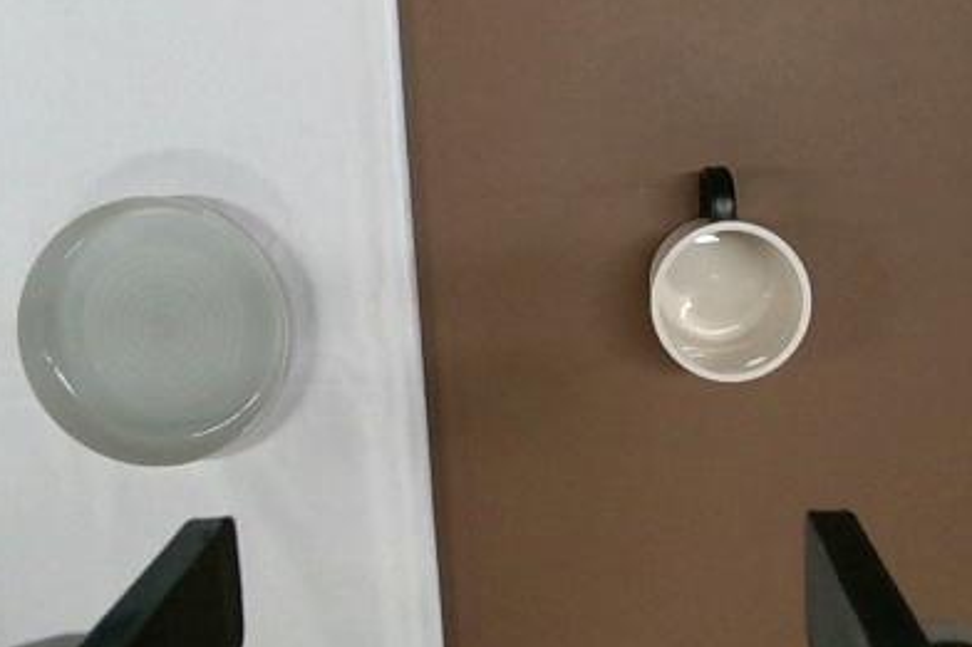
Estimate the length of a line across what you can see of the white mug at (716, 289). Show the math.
Real span ~ 10.1 cm
Edge pixels: (661, 336), (776, 239)
Apparent span = sqrt((776 - 661)**2 + (336 - 239)**2) = 150 px
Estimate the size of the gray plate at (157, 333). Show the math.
Real span ~ 18.4 cm
Edge pixels: (18, 332), (293, 332)
Apparent span = 293 - 18 = 275 px
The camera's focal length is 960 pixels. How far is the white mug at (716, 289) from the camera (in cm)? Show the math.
Depth = focal length * real span / apparent span = 960 * 10.1 / 150 = 64.6 cm
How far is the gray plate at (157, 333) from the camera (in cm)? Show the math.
Depth = focal length * real span / apparent span = 960 * 18.4 / 275 = 64.2 cm
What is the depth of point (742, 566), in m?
0.664
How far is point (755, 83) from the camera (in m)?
0.648
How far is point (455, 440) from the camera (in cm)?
66.3
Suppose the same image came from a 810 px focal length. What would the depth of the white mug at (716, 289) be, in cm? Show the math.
Depth = focal length * real span / apparent span = 810 * 10.1 / 150 = 54.5 cm
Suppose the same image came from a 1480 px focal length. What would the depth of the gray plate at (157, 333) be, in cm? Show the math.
Depth = focal length * real span / apparent span = 1480 * 18.4 / 275 = 99.0 cm
